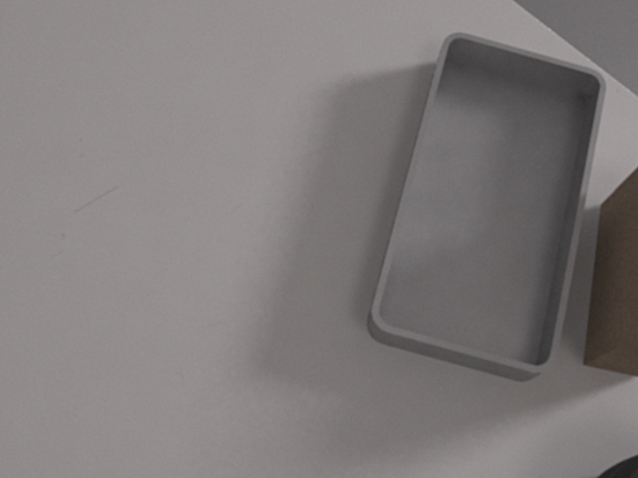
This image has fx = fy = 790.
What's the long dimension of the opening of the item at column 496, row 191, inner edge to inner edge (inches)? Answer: 7
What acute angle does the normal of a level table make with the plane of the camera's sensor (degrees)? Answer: 71
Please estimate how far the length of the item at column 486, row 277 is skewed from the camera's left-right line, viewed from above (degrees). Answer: 74
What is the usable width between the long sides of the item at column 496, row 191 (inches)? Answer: 3
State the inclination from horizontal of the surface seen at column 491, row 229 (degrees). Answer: 0
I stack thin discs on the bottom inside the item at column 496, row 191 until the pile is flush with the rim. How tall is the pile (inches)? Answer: 1
